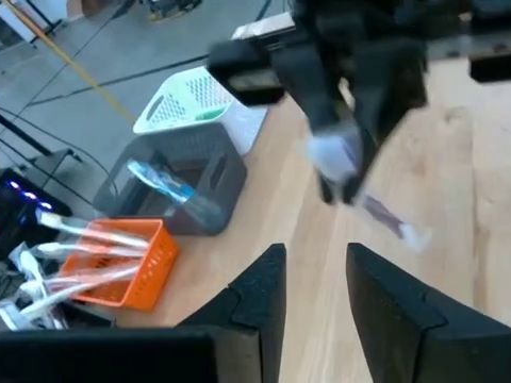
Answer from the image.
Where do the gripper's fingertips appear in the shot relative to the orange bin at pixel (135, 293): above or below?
above
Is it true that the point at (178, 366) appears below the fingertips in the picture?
yes
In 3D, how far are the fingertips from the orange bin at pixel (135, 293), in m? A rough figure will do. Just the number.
0.35
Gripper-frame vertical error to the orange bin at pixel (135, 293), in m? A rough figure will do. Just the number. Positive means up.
-0.19
